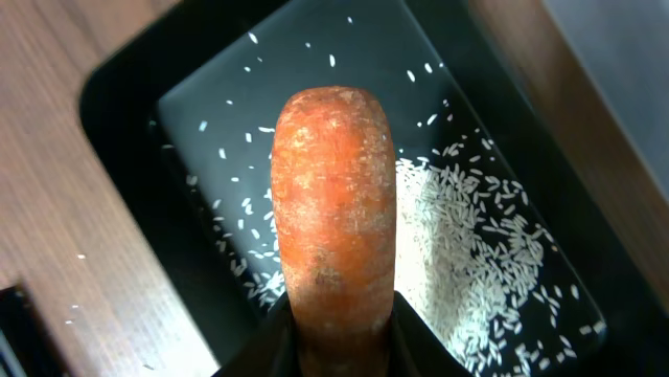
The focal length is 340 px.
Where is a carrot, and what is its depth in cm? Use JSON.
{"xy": [332, 155], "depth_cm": 6.0}
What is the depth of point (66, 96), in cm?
22.1
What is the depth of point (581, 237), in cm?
16.2
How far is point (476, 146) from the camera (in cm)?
18.1
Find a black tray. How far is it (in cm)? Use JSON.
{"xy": [161, 58], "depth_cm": 18.4}
